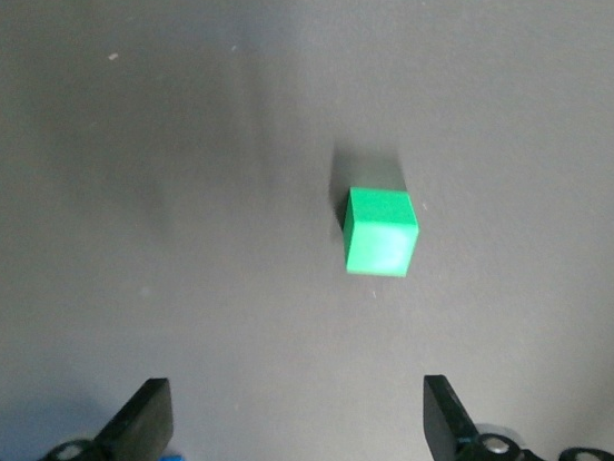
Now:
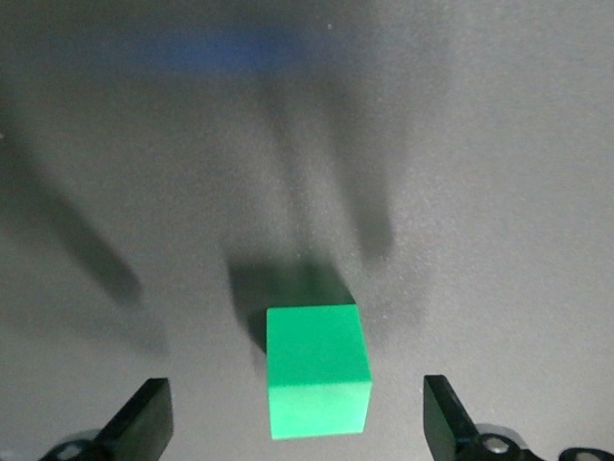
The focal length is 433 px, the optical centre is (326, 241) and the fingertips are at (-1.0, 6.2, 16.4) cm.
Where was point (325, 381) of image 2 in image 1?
[390, 221]
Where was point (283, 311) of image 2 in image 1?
[361, 189]
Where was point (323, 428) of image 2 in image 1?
[381, 266]
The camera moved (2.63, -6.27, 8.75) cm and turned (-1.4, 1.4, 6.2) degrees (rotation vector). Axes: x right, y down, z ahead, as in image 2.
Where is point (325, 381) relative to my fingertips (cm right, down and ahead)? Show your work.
In image 1: (390, 221)
Lens distortion: small
Corrected for the turn = (390, 221) rotated by (1.4, -1.4, -6.2) degrees = (376, 204)
Shift in y = 204 − 381 = -177 px
Pixels from centre = 204 − 241 = -37 px
Depth = (focal length × move down − pixels from centre × move ahead) ÷ shift = (433 × (-6.27) − (-37) × 8.75) ÷ (-177) = (-2714.91 − (-323.75)) ÷ (-177) = -2391.16 ÷ (-177) = 13.5 cm
Right of the camera = (x − centre x) × depth ÷ focal length = (325 − 326) × 13.5 ÷ 433 = 0.0 cm
Down from the camera = (y − centre y) × depth ÷ focal length = (381 − 241) × 13.5 ÷ 433 = 4.4 cm
From the fingertips = (right, down, depth) − fingertips = (0.0, 4.4, 13.5) − (-1.0, 6.2, 16.4) = (1.0, -1.8, -2.9) cm
Between the fingers? no
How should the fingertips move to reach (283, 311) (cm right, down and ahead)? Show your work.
In image 1: (361, 189)
Lens distortion: small
Corrected for the turn = (361, 189) rotated by (1.4, -1.4, -6.2) degrees = (344, 175)
Shift in y = 175 − 311 = -136 px
Pixels from centre = 175 − 241 = -66 px
Depth = (focal length × move down − pixels from centre × move ahead) ÷ shift = (433 × (-6.27) − (-66) × 8.75) ÷ (-136) = (-2714.91 − (-577.5)) ÷ (-136) = -2137.41 ÷ (-136) = 15.7 cm
Right of the camera = (x − centre x) × depth ÷ focal length = (283 − 326) × 15.7 ÷ 433 = -1.6 cm
Down from the camera = (y − centre y) × depth ÷ focal length = (311 − 241) × 15.7 ÷ 433 = 2.5 cm
From the fingertips = (right, down, depth) − fingertips = (-1.6, 2.5, 15.7) − (-1.0, 6.2, 16.4) = (-0.6, -3.7, -0.7) cm
Between the fingers? no
